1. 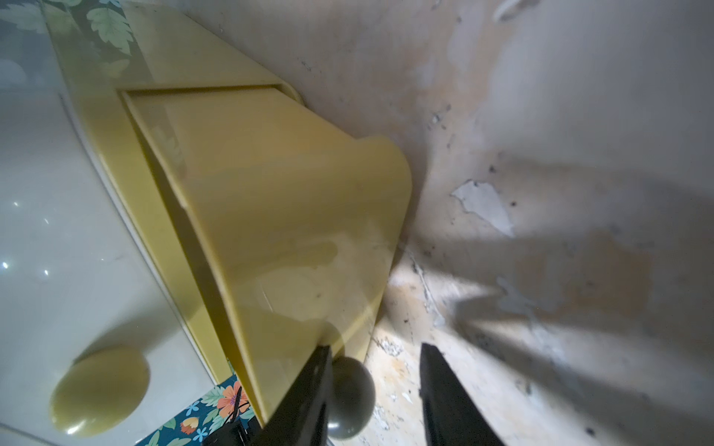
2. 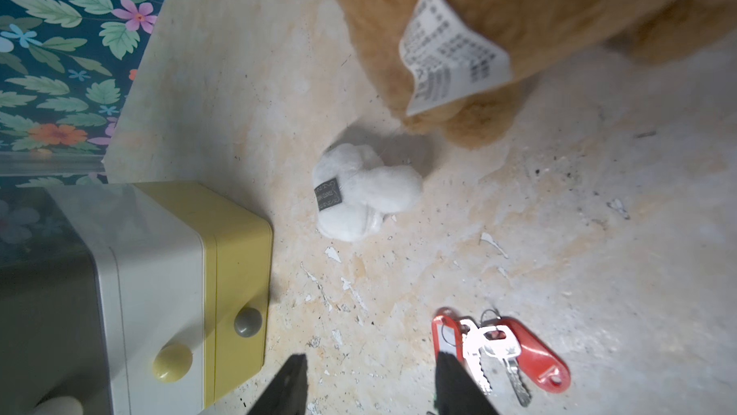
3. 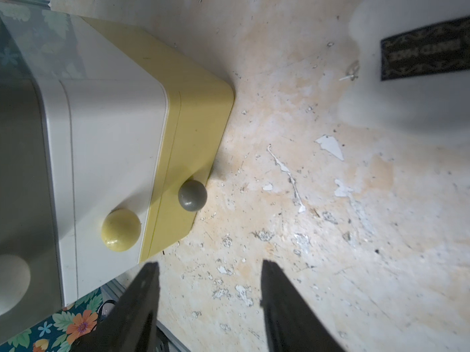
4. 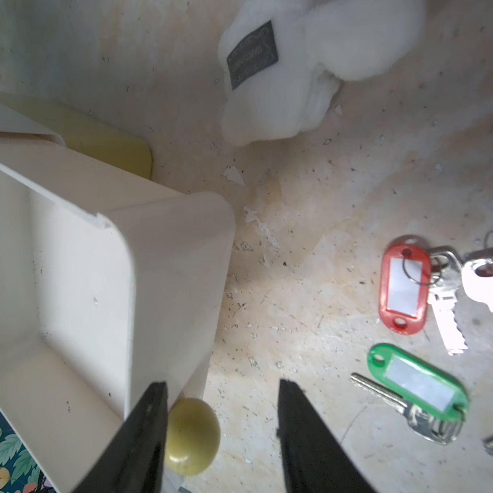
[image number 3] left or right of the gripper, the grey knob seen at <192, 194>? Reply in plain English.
Left, as far as I can tell.
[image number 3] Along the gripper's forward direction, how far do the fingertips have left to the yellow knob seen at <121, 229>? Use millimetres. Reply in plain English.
Close to 60mm.
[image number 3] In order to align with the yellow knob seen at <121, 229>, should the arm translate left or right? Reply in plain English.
Left.
